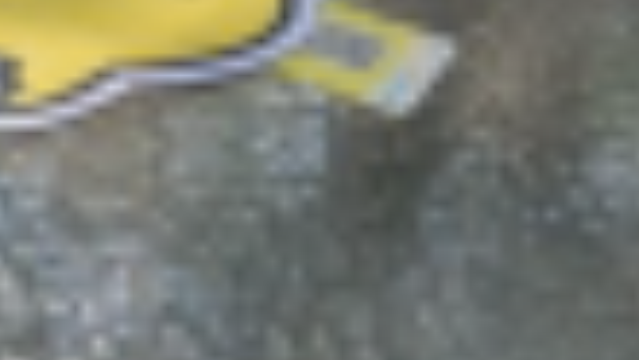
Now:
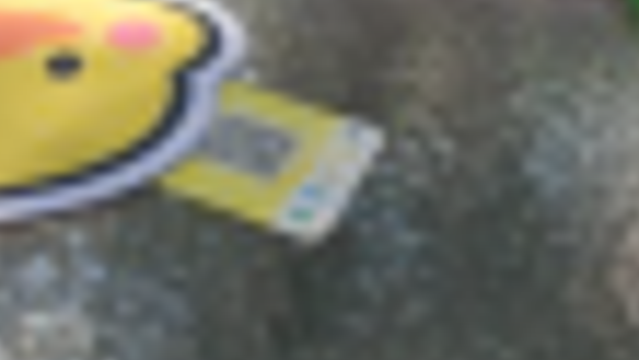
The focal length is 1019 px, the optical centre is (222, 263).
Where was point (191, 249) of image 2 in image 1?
[302, 113]
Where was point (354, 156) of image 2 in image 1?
[432, 59]
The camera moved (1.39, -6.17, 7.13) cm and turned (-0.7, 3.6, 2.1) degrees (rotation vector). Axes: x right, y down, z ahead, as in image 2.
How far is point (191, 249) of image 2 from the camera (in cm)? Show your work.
In image 1: (302, 113)
Lens distortion: small
Without the rotation = (302, 113) rotated by (0.7, -3.6, -2.1) degrees = (232, 99)
Parallax in y = 99 - 249 = -150 px
Pixels from centre = 99 - 263 = -164 px
Depth = (focal length * move down - pixels from centre * move ahead) / parallax = (1019 * (-6.17) - (-164) * 7.13) / (-150) = (-6287.23 - (-1169.32)) / (-150) = -5117.91 / (-150) = 34.1 cm
